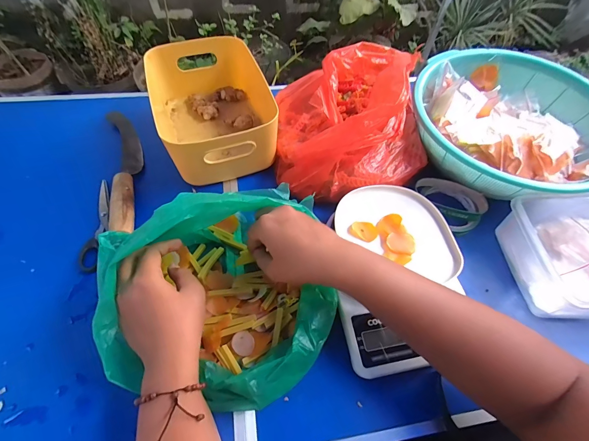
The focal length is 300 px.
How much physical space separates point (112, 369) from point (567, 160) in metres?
0.617

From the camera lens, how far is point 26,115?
0.553 m

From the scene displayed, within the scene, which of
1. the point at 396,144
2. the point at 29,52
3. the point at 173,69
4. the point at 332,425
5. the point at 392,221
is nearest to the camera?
the point at 332,425

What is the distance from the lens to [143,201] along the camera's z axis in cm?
43.8

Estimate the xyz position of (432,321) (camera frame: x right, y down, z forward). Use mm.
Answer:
(122, 89, 263)

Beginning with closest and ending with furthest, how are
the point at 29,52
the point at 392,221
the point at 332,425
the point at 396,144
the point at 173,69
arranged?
1. the point at 332,425
2. the point at 392,221
3. the point at 396,144
4. the point at 173,69
5. the point at 29,52

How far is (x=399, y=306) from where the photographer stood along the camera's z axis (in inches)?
10.65

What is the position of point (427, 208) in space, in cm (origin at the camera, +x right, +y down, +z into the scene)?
(18.5, -1.6, 41.5)

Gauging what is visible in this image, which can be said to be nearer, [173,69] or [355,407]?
[355,407]

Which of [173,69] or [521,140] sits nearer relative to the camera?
[521,140]

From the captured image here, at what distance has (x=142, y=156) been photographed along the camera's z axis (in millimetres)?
492

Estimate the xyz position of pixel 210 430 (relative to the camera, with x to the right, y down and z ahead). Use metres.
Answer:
(-0.074, 0.186, 0.264)

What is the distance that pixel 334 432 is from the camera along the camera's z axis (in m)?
0.304

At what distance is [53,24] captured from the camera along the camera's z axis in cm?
164.9

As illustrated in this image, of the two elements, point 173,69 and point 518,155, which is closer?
point 518,155

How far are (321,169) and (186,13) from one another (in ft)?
5.933

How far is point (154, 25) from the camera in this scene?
168.3 cm

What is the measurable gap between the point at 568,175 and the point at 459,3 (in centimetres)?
120.7

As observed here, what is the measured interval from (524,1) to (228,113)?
1.511m

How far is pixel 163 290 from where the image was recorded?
28.4 centimetres

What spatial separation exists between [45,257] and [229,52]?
42.7 cm

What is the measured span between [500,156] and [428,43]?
1.341m

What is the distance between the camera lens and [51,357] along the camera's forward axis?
0.328m
